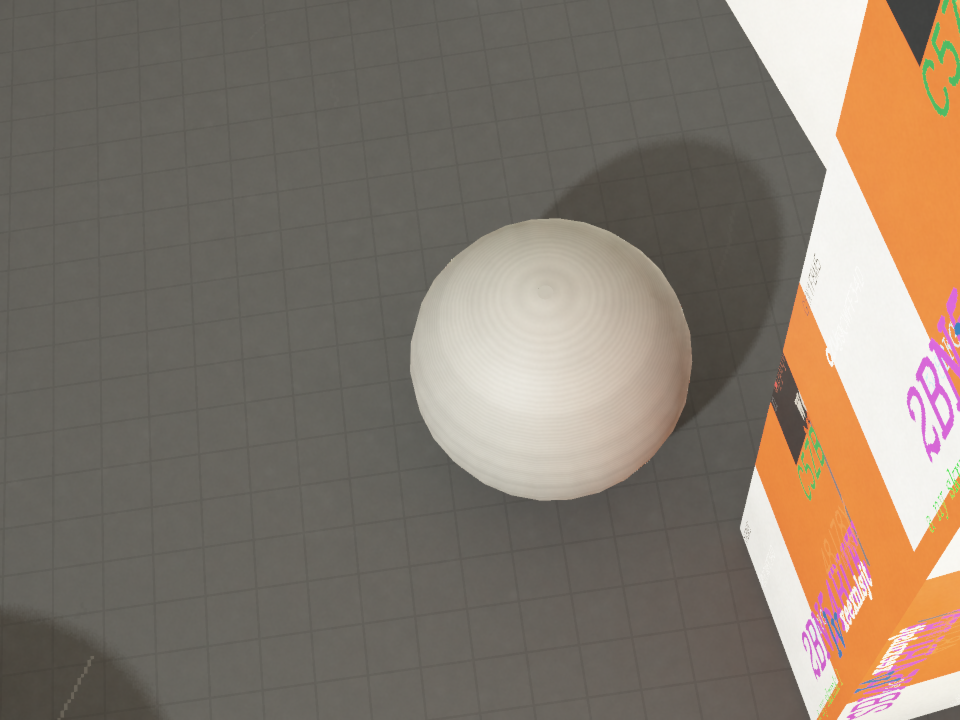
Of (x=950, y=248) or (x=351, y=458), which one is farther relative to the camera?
(x=351, y=458)

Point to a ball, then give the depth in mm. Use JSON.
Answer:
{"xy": [551, 359], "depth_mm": 272}

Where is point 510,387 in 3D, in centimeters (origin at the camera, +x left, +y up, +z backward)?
(-0.6, -0.5, -27.4)

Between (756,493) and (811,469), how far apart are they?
4.7 centimetres

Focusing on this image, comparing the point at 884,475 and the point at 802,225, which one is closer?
the point at 884,475

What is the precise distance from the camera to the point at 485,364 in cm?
27.6

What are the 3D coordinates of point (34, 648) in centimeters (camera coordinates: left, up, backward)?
(9.4, -6.1, -31.2)

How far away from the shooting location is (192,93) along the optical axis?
0.37 m

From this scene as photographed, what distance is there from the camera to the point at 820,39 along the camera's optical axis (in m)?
0.32

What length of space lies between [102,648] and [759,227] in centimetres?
17.3

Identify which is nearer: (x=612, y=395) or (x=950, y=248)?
(x=950, y=248)

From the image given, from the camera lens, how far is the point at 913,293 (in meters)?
0.17

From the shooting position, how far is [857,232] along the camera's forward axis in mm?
184

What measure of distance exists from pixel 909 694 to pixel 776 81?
0.16m

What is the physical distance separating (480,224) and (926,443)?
182 millimetres

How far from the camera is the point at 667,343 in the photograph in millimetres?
282

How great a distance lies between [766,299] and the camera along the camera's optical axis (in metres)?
0.34

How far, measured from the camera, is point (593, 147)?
356 mm
